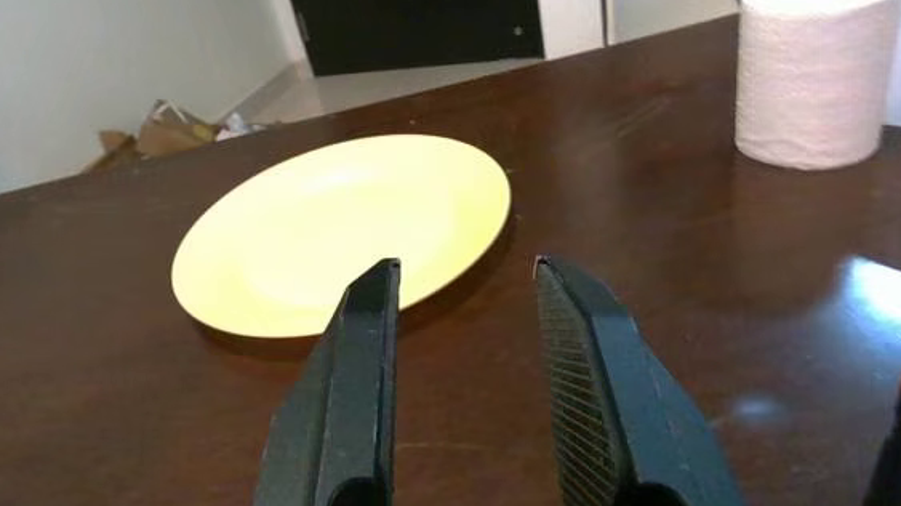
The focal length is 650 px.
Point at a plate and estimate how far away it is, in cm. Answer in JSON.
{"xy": [266, 265], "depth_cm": 41.1}
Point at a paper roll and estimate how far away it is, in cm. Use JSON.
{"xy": [818, 34], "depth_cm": 32.7}
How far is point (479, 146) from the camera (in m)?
0.492
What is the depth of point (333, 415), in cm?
6.9
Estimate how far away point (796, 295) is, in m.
0.284
